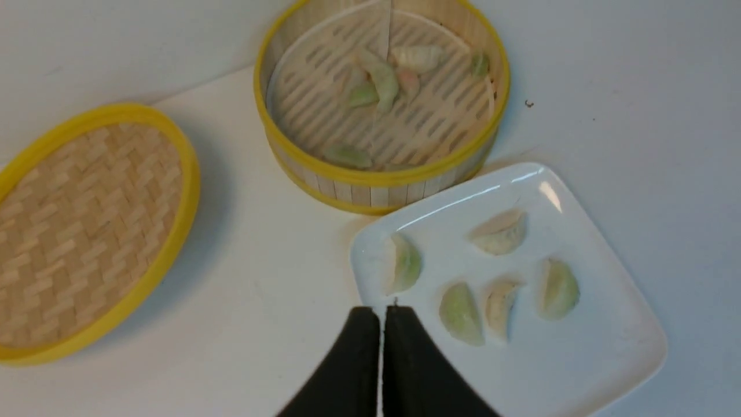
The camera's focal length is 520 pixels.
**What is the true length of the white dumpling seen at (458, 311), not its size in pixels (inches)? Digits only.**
2

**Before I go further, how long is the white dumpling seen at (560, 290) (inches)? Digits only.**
2

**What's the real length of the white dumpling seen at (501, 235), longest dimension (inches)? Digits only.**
2

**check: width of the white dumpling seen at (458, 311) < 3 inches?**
Yes.

